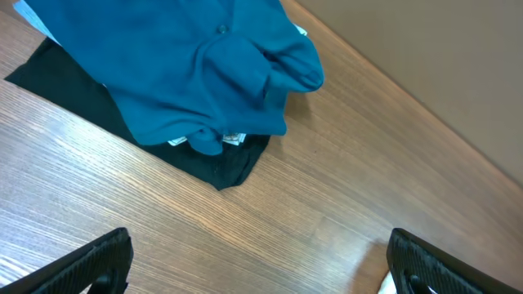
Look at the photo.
Tell me how the hand must move, in its own frame, to be at the blue shirt located at (189,65). (in mm)
left 69, up 31, forward 190

What forward advance puts the fingertips level with the black garment located at (213,164)? (in mm)
216

Left or right: where is the black garment located at (213,164) relative to the jaws?
left

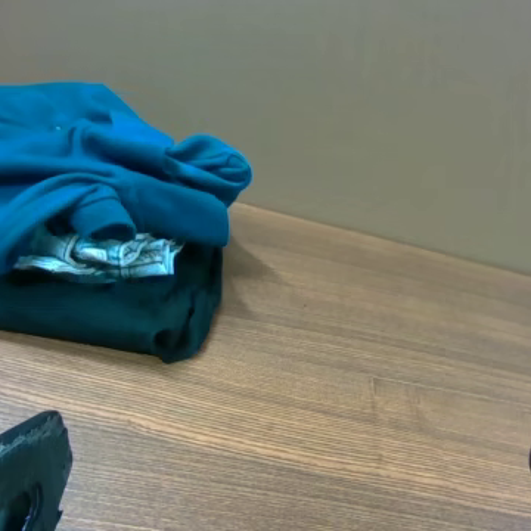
What forward advance puts the fingertips level with the light patterned cloth located at (112,254)? (in mm)
229

Left or right: where is the light patterned cloth located at (112,254) relative to the jaws?
left

